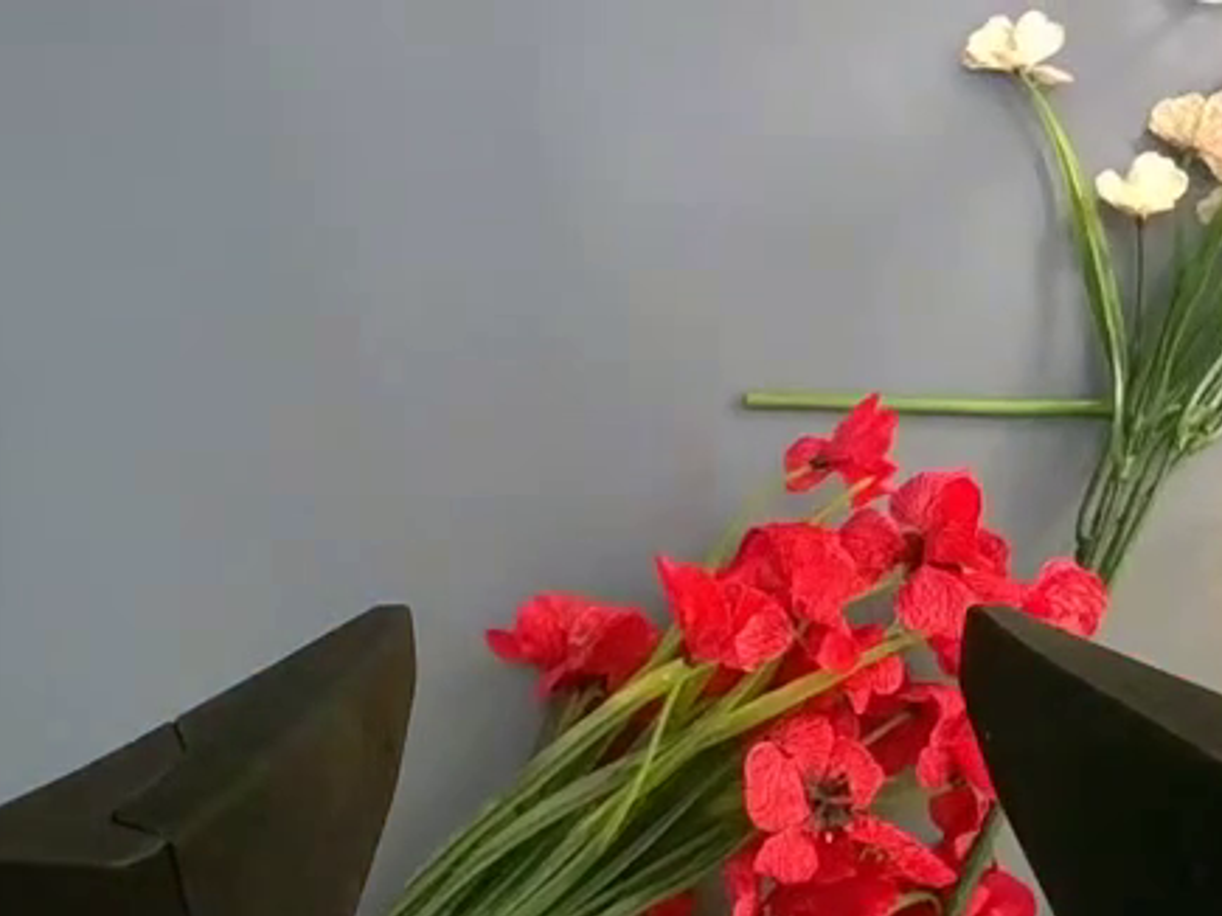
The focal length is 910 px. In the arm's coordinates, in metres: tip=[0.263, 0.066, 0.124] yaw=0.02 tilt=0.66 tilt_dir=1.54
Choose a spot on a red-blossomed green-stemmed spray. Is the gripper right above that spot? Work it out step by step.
Red-blossomed green-stemmed spray: at (858, 701)
Where the gripper would land: (661, 701)
Gap right in the image: about 0.039 m
Gap up in the image: about 0.000 m
Image right, in the arm's axes = (cos(yaw), sin(yaw)) = (cos(0.02), sin(0.02)) = (1.000, 0.020)
Image up, in the arm's axes = (-sin(yaw), cos(yaw)) = (-0.020, 1.000)
Move = gap right * image right + gap up * image up = 0.039 * (1.000, 0.020) + 0.000 * (-0.020, 1.000) = (0.039, 0.001) m
Target = tip + move = (0.263, 0.066) + (0.039, 0.001) = (0.302, 0.067) m
Length of the move = sqrt(0.039^2 + 0.001^2) = 0.039 m
Lined up (within 0.02 m)? 0.039 >= 0.02, so no
